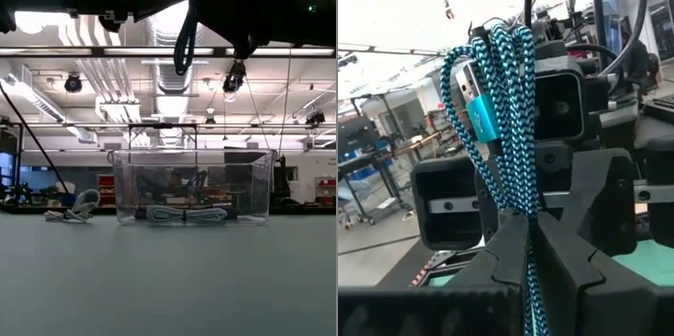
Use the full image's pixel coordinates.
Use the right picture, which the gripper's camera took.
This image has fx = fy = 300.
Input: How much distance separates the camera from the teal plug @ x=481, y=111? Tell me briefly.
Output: Close to 4.2 inches.
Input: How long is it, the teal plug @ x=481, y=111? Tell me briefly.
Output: I'd say 1.1 inches.
